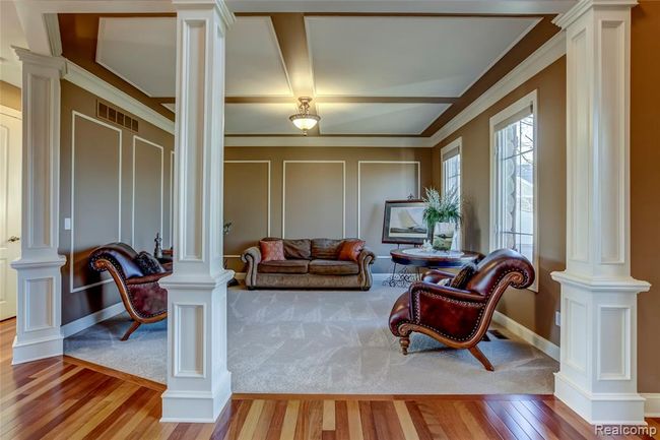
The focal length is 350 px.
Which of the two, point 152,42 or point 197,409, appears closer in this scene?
point 197,409

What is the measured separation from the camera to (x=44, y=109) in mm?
3125

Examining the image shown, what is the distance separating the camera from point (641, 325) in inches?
87.4

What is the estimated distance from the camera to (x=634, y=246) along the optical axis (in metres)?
2.22

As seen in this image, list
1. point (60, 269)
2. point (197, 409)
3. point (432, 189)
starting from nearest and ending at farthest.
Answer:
point (197, 409), point (60, 269), point (432, 189)

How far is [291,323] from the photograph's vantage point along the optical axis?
4.07 metres

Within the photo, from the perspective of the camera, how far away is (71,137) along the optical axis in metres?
3.67

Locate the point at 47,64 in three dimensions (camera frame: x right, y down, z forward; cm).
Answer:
(-252, -138, 312)

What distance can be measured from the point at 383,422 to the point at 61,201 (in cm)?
366

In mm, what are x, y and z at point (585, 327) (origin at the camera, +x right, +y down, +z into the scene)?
(1607, 677, 2203)

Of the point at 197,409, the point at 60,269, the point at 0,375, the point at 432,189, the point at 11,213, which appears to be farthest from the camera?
the point at 432,189

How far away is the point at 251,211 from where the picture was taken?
22.7ft

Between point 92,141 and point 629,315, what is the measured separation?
16.8 ft

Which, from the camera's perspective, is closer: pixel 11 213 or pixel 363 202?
pixel 11 213

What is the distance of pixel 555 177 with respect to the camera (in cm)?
315

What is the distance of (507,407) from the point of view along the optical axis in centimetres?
229

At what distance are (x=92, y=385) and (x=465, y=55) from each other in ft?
13.7

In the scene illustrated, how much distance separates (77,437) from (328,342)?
6.68 ft

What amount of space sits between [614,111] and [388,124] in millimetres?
3838

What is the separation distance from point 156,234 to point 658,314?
18.7 ft

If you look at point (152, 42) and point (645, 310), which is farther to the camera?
point (152, 42)

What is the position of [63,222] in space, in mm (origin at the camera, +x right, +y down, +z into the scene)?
(-2736, 21, 3594)

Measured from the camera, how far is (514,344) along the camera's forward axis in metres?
3.39
